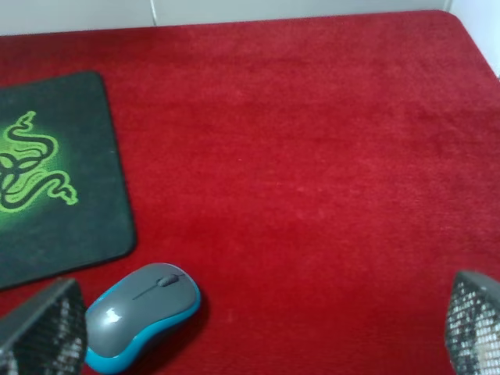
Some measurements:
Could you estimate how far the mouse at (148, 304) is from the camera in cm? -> 35.2
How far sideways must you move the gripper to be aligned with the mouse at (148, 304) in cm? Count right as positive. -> -7.2
